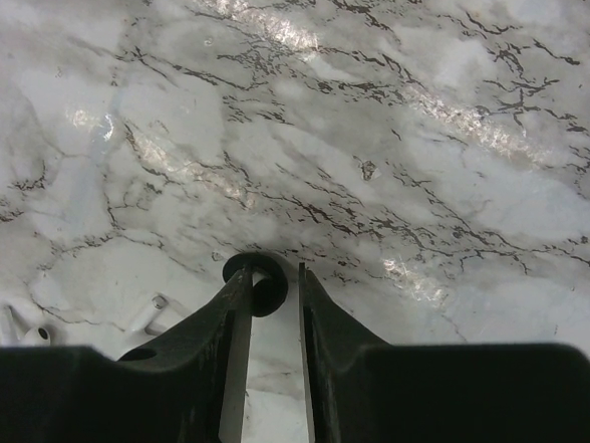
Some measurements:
- Need to know if pixel [152, 46] is further from the camera than pixel [189, 256]. (Y/N)
- N
- Need to know if pixel [70, 436] is further from the camera than pixel [192, 439]. (Y/N)
- N
- depth of pixel [461, 29]
A rough figure will do.
- About 13 centimeters
